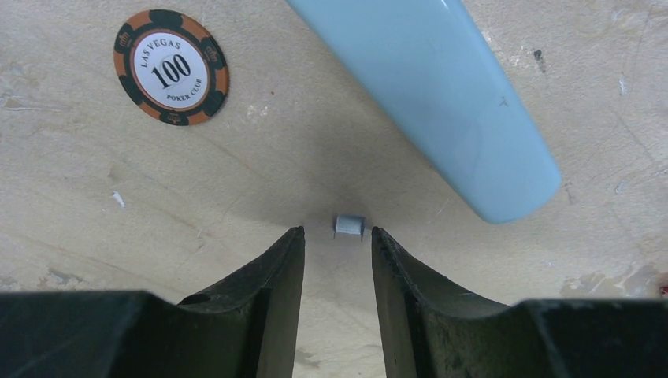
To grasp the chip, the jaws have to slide left.
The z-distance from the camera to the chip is 0.120 meters.
